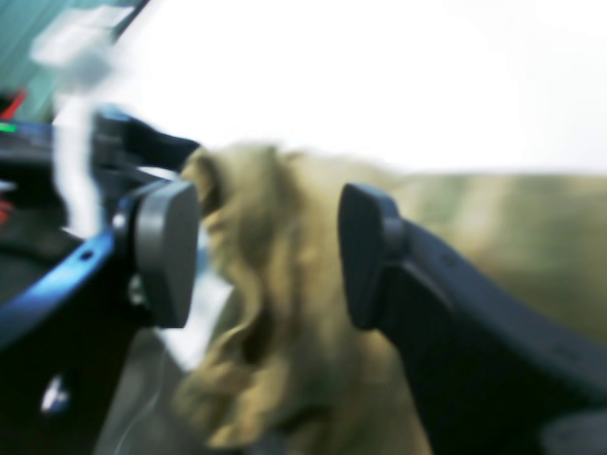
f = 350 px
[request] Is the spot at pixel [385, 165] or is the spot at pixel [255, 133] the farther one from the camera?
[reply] spot at pixel [255, 133]
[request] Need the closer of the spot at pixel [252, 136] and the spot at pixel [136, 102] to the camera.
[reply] spot at pixel [252, 136]
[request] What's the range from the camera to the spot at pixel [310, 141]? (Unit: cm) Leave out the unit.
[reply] 28.9
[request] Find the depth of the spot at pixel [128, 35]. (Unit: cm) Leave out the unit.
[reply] 41.3
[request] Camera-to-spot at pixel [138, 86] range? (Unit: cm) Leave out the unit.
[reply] 37.8
